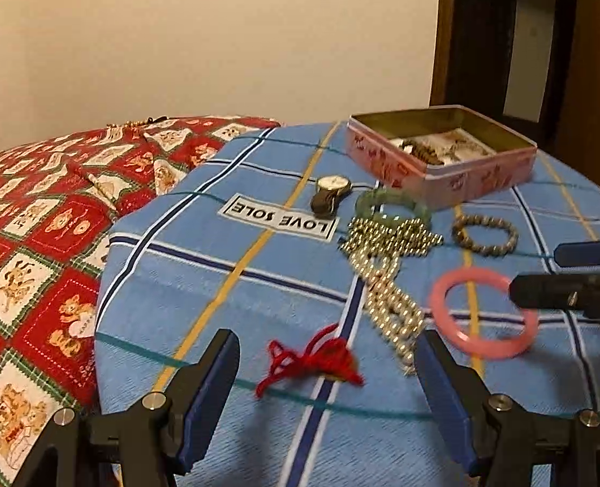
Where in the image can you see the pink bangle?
(484, 315)

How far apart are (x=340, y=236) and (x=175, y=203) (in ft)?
0.482

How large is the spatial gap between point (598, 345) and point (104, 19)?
206.6cm

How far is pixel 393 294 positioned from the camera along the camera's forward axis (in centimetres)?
20.4

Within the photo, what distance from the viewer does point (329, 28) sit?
1191mm

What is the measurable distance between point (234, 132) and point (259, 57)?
1.022m

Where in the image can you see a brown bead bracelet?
(484,234)

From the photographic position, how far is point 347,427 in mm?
135

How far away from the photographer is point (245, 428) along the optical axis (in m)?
0.135

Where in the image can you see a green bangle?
(392, 205)

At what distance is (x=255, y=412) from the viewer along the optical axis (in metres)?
0.142

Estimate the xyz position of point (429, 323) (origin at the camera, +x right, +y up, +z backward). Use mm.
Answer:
(80, -50, -191)

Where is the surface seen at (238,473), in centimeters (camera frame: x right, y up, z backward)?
(-2.8, -9.9, -11.6)

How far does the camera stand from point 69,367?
0.185 metres

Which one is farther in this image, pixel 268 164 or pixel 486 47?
pixel 486 47

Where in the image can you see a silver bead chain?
(384, 271)

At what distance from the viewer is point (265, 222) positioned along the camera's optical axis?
11.05 inches

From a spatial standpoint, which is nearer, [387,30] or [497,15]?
[387,30]

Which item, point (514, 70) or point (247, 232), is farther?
point (514, 70)

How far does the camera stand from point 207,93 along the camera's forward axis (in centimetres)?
144.4

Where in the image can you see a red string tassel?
[313, 362]

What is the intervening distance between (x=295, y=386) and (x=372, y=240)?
5.24 inches

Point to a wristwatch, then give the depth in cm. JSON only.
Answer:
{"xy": [332, 192], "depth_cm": 30.2}
